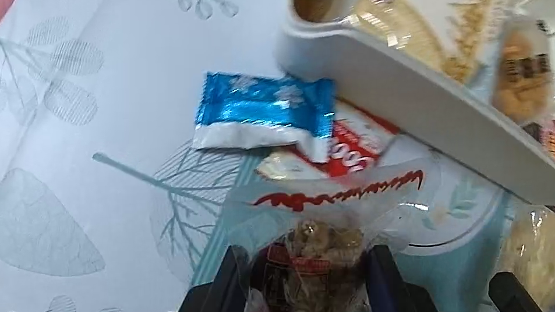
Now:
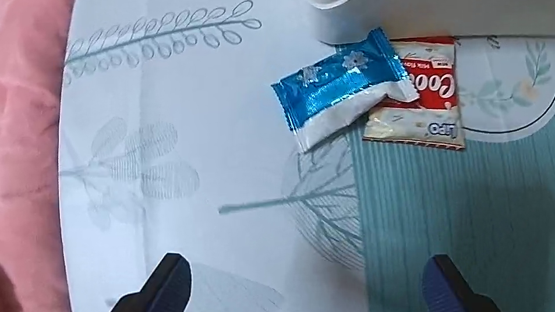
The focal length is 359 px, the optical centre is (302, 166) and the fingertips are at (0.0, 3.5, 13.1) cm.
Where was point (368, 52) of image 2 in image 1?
[307, 95]
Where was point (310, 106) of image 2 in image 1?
[225, 111]
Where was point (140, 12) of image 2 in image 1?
out of view
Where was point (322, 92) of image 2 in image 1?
[242, 106]
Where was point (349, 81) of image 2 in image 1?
[271, 111]
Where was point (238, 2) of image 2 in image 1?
out of view
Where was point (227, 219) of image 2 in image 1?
[97, 167]
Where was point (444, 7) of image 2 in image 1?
[405, 98]
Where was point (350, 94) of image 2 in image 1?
[264, 123]
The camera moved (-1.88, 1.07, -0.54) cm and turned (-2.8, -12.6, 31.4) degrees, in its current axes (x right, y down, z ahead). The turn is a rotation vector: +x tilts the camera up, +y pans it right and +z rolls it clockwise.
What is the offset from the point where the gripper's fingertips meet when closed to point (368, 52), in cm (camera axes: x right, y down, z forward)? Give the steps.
In image 1: (307, 95)
Lens distortion: too large to triangulate
Estimated depth ≈ 20.5 cm
Right of the camera ≈ 4.0 cm
Down from the camera ≈ -6.9 cm
From the fingertips = (right, down, depth) - fingertips = (4.0, -6.9, 20.5) - (0.0, 3.5, 13.1) = (4.0, -10.4, 7.4) cm
Would closing now pinch that exact spot? no
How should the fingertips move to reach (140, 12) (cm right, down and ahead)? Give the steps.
In image 1: out of view, so can't triangulate
Estimated depth ≈ 23.9 cm
Right of the camera ≈ -12.6 cm
Down from the camera ≈ -11.9 cm
From the fingertips = (right, down, depth) - fingertips = (-12.6, -11.9, 23.9) - (0.0, 3.5, 13.1) = (-12.6, -15.4, 10.8) cm
Would closing now pinch that exact spot? no
